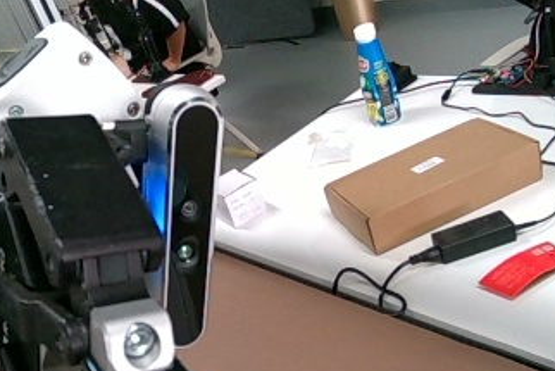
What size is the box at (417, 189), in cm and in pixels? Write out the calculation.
True size ≈ 32.0 cm
Edge pixels: (342, 223), (531, 139)
Apparent size = √((531 - 342)² + (223 - 139)²) = 207 px
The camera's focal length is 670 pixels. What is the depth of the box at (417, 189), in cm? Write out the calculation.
Depth = focal length × true size / apparent size = 670 × 32.0 / 207 = 103.6 cm
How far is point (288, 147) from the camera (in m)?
1.514
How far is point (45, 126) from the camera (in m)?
0.198
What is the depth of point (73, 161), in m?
0.187
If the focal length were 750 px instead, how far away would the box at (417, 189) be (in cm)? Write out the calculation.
Depth = focal length × true size / apparent size = 750 × 32.0 / 207 = 115.9 cm
